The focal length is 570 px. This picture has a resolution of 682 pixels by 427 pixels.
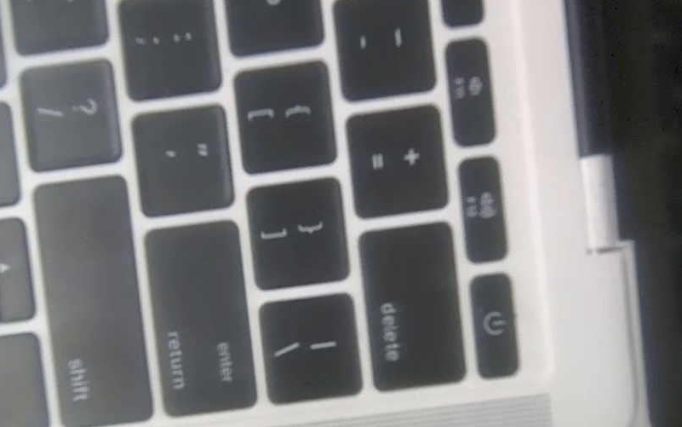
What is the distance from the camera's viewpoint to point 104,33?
4.04 inches

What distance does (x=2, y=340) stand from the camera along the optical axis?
0.095 metres

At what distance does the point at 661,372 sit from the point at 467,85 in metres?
0.056

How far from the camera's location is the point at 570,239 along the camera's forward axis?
103 mm

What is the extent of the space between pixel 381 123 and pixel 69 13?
0.057 meters

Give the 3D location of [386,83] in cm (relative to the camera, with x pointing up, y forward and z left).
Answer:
(2.0, 10.5, -0.7)

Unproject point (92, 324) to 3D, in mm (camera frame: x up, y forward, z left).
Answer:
(-18, 97, 44)

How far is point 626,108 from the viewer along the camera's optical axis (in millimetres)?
104

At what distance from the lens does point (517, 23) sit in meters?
0.107

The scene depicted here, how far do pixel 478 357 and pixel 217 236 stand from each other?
50 mm

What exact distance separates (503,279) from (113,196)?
0.228 ft

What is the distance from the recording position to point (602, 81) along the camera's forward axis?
106 millimetres

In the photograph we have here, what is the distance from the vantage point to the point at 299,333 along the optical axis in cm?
9.9

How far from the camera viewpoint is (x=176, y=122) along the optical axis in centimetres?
10.2

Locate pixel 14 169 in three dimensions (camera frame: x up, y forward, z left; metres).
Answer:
(0.007, 0.099, 0.057)

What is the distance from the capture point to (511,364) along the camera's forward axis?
3.96 inches

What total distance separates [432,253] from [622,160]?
0.115 feet

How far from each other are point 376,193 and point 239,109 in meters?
0.027
